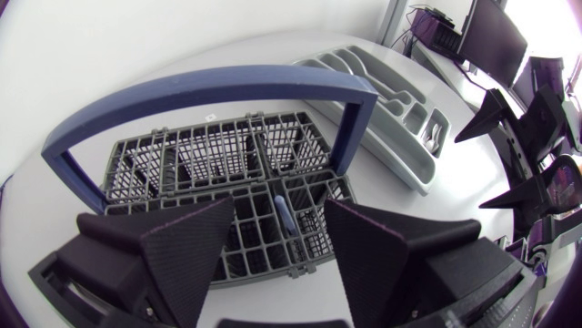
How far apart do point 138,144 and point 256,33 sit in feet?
1.900

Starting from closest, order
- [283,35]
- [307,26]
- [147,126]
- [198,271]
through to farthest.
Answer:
[198,271] < [147,126] < [283,35] < [307,26]

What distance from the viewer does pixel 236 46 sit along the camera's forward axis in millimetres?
538

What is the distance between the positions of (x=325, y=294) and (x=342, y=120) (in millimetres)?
213

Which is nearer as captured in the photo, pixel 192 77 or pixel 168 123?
pixel 192 77

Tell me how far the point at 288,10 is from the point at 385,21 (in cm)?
40.4

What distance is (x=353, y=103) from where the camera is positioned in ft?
0.371

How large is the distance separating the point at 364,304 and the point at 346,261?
22mm

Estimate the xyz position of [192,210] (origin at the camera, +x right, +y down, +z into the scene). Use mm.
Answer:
(-33, 23, 69)

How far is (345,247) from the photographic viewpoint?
7.8 centimetres

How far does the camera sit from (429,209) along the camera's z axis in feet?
0.947

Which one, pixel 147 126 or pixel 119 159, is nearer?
pixel 119 159

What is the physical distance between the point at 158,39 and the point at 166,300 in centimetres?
56.5

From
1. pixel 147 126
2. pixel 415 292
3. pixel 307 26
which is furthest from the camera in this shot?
pixel 307 26

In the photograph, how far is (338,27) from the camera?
2.743 feet

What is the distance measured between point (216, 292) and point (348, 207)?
0.215 metres

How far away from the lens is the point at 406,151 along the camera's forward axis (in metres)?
0.349

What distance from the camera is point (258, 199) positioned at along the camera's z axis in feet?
0.516

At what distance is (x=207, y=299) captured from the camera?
7.36 inches

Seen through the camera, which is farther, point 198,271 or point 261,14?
point 261,14

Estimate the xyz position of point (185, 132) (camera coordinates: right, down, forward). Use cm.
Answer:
(-9.3, -1.5, 18.4)

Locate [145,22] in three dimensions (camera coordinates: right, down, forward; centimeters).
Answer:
(-33.2, -30.5, 34.6)

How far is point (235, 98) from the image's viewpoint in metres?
0.082
